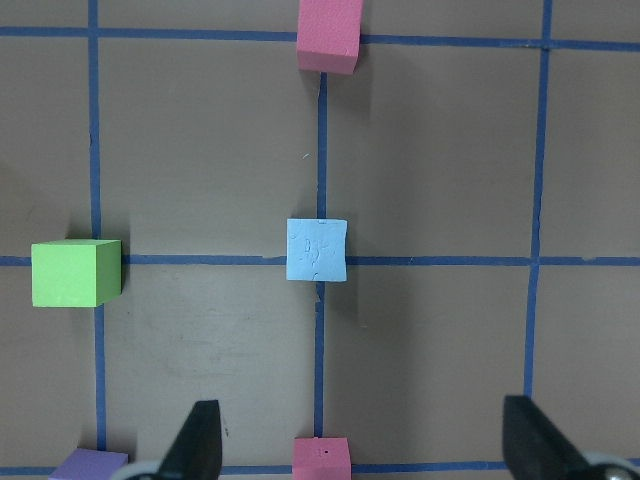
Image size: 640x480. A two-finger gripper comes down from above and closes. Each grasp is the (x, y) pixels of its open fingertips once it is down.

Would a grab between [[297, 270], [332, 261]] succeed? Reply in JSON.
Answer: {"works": false, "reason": "too_narrow"}

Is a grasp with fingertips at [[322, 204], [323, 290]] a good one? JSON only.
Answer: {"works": true}

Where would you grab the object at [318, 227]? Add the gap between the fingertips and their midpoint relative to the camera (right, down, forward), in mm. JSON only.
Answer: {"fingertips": [[277, 247], [351, 247]], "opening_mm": 77, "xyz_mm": [-8, 6, 483]}

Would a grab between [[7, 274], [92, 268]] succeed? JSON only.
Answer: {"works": false, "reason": "finger_hits_object"}

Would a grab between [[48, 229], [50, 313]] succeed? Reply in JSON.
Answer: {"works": true}

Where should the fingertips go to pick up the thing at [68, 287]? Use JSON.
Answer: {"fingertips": [[54, 234], [101, 310]]}

